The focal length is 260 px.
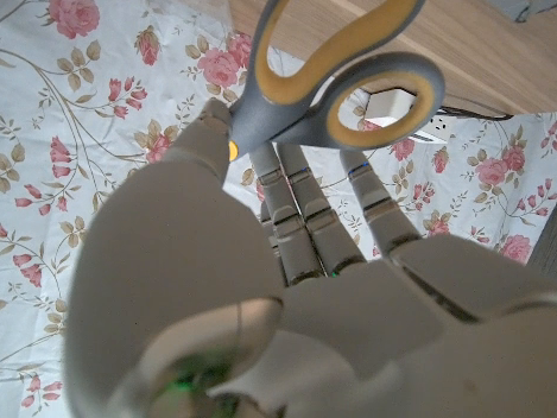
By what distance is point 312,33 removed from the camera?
0.362m

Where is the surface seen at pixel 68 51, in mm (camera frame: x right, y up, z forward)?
(-303, 208, 371)

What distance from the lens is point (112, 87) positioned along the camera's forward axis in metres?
0.394

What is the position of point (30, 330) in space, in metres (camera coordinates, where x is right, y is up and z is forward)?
(-0.425, -0.192, 0.430)

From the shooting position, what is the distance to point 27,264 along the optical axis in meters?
0.412

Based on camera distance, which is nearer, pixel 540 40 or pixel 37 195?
pixel 540 40

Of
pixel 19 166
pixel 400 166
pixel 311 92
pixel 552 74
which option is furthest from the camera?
pixel 400 166

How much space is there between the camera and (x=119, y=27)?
383 mm

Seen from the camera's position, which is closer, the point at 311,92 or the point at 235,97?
the point at 311,92

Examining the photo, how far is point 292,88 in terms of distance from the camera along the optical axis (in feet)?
0.387

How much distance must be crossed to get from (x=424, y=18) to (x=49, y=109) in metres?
0.497

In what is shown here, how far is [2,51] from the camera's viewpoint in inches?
13.72

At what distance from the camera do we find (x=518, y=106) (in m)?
0.394

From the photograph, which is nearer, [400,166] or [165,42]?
[165,42]

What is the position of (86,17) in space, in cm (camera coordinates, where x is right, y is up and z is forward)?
(-27.6, 25.2, 37.0)

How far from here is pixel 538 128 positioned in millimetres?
574

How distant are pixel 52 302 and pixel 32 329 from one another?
54mm

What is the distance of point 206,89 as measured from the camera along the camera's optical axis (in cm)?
42.8

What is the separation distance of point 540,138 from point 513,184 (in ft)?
0.328

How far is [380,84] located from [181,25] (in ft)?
1.097

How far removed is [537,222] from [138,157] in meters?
0.840

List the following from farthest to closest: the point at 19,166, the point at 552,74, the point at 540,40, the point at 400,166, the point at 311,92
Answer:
1. the point at 400,166
2. the point at 19,166
3. the point at 552,74
4. the point at 540,40
5. the point at 311,92

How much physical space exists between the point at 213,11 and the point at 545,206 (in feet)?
2.518
